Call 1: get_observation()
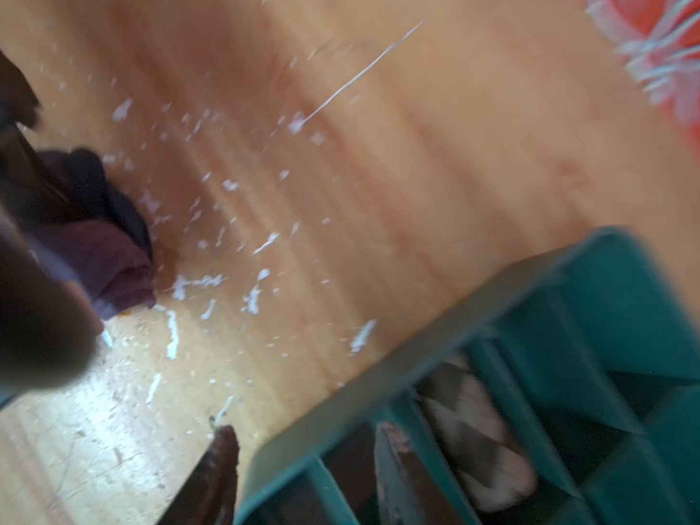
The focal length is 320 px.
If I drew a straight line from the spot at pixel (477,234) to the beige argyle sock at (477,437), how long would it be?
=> 16.4 centimeters
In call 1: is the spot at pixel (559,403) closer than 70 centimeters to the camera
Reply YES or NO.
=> YES
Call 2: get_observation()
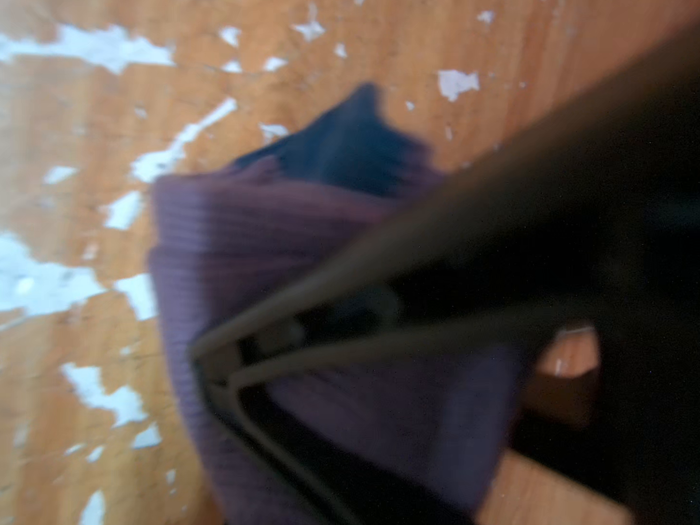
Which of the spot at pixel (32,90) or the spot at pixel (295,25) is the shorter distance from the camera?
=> the spot at pixel (32,90)
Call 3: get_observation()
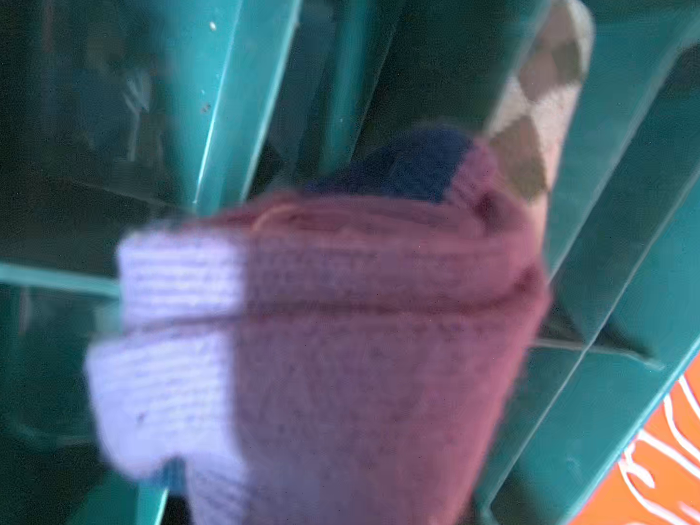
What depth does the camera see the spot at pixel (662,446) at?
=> 43.8 centimeters
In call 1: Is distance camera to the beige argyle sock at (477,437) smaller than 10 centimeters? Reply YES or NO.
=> NO
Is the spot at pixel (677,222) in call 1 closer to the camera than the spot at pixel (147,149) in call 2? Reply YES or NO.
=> NO
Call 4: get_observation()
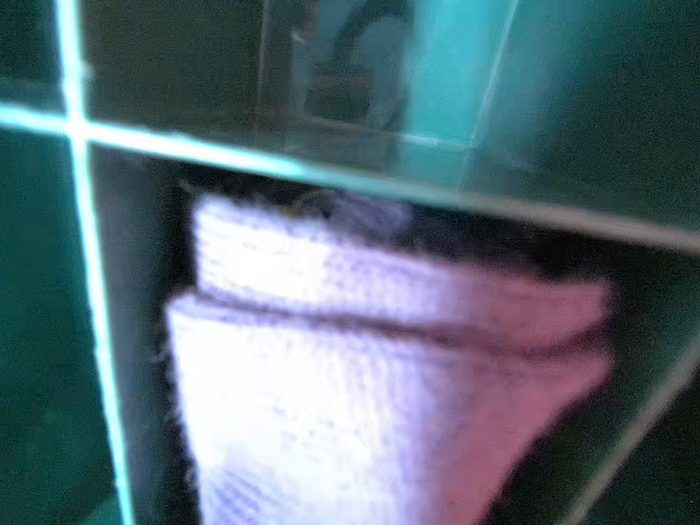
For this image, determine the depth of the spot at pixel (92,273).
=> 4.2 centimeters
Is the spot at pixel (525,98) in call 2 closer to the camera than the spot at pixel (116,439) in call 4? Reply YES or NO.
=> NO
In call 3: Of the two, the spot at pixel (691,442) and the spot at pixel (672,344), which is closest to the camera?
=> the spot at pixel (672,344)
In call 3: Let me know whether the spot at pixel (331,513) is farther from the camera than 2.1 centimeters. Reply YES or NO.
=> YES
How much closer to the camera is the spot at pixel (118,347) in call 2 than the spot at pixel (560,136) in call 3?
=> 2.5 centimeters
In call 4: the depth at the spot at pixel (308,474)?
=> 5.4 centimeters
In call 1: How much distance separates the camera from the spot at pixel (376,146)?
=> 30.1 centimeters
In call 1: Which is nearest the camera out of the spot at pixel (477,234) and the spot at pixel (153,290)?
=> the spot at pixel (153,290)
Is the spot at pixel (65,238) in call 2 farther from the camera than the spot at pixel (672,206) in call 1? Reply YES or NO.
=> NO
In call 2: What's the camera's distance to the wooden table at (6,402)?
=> 6.3 centimeters
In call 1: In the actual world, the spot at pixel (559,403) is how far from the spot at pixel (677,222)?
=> 25.4 centimeters
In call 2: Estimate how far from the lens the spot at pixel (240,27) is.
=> 7.6 centimeters
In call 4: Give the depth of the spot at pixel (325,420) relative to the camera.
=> 5.1 centimeters
